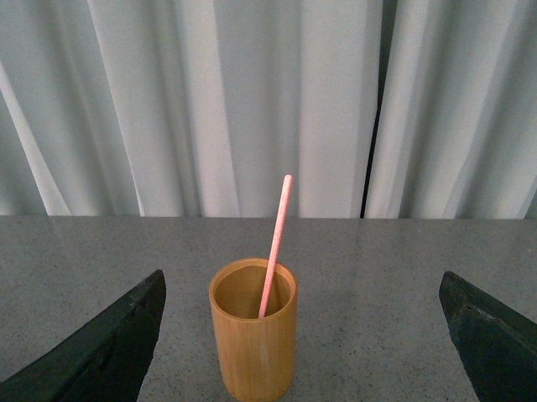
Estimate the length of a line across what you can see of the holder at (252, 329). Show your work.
True span ≈ 7.5 cm
Edges: (214, 329), (295, 329)
Apparent span = 295 - 214 = 81 px
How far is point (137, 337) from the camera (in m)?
0.08
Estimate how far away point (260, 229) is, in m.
0.62
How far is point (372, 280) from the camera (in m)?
0.49
